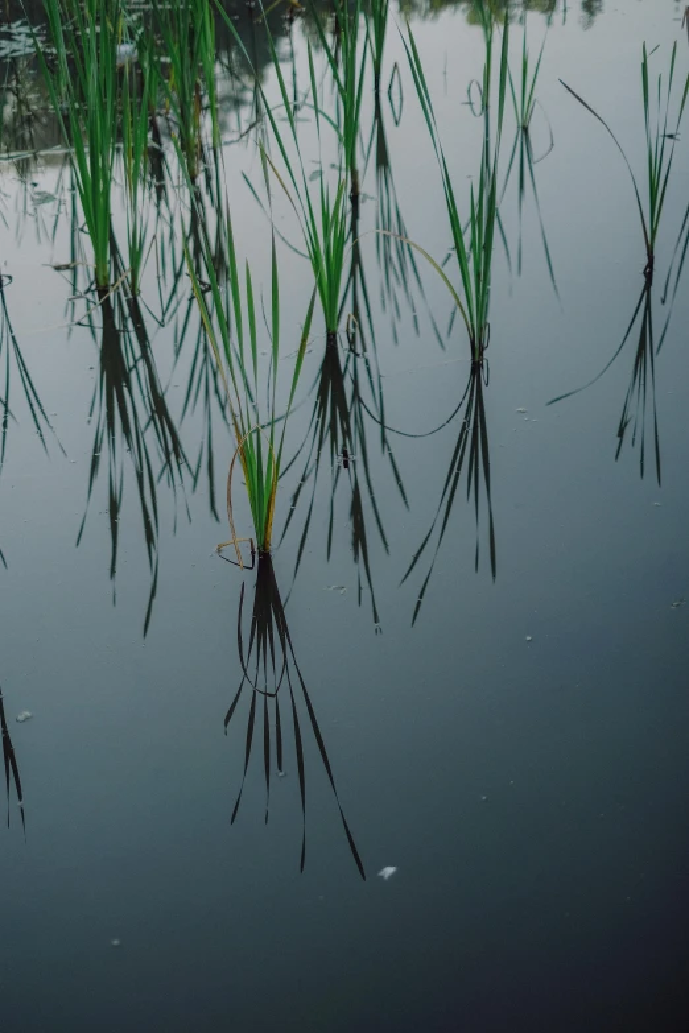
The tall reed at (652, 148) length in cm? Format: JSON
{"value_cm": 61}
